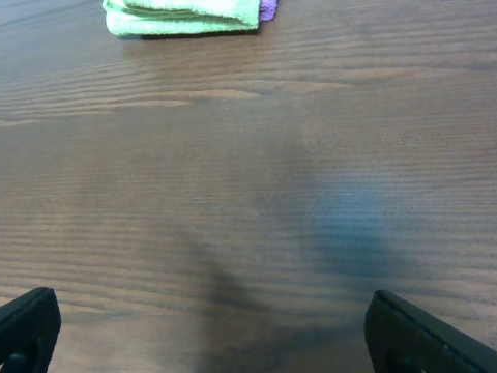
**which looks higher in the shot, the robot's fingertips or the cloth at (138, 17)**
the cloth at (138, 17)

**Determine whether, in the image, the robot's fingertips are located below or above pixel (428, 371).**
above

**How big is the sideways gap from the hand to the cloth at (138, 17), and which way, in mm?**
left 74 mm

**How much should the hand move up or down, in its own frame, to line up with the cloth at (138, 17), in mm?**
up 78 mm

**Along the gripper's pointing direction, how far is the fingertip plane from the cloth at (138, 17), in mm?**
320 mm

